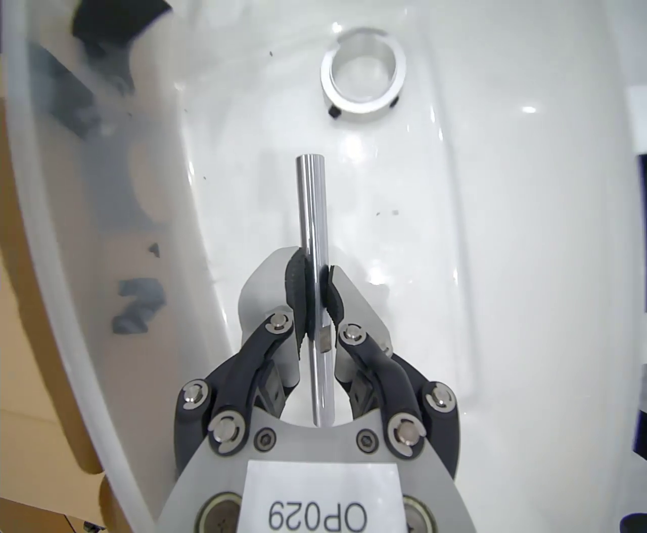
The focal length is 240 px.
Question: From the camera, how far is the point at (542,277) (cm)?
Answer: It's about 14.7 cm away.

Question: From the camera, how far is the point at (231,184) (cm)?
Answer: It's about 16.8 cm away.

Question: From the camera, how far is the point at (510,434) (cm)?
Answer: It's about 16.2 cm away.

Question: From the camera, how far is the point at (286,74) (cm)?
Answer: It's about 15.4 cm away.

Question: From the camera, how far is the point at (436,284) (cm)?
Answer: It's about 15.8 cm away.

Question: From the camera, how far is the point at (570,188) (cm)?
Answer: It's about 13.8 cm away.

